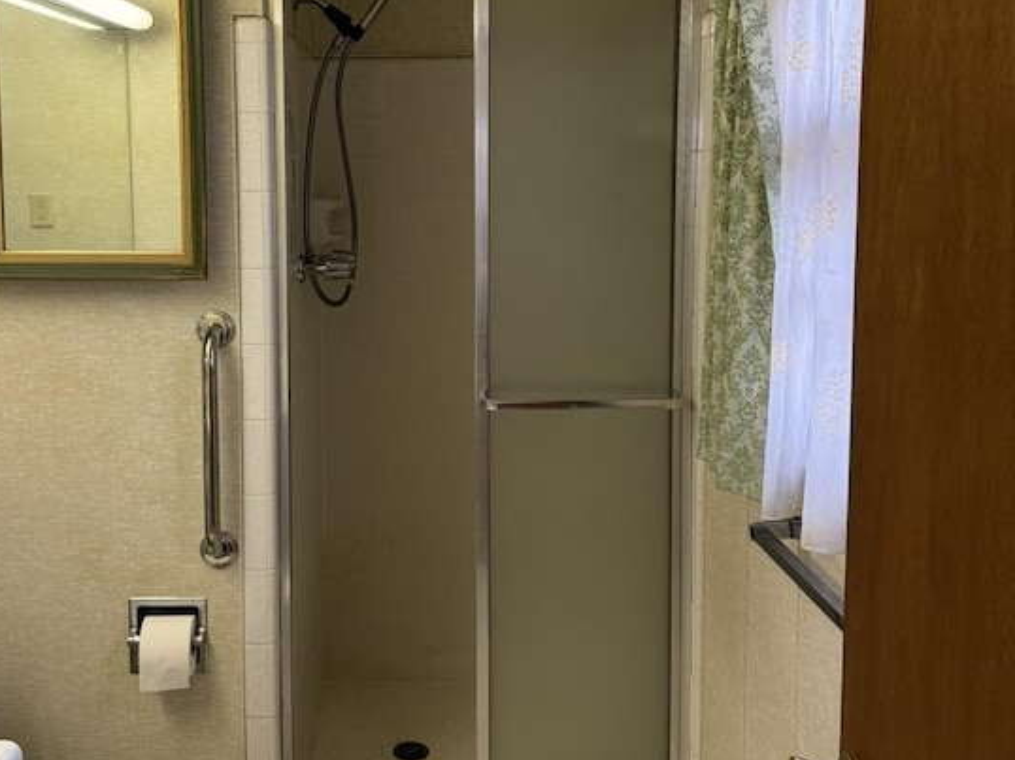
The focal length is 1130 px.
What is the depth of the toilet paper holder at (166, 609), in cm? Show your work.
Edges: (126, 636), (207, 636)
Actual size ~ 16.9 cm
Size in pixels = 207 - 126 = 81 px
Distance = focal length * actual size / size in pixels = 1130 * 16.9 / 81 = 235.8 cm
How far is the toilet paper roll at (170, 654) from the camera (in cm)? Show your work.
Edges: (167, 615), (167, 693)
Actual size ~ 15.7 cm
Size in pixels = 693 - 615 = 78 px
Distance = focal length * actual size / size in pixels = 1130 * 15.7 / 78 = 227.4 cm
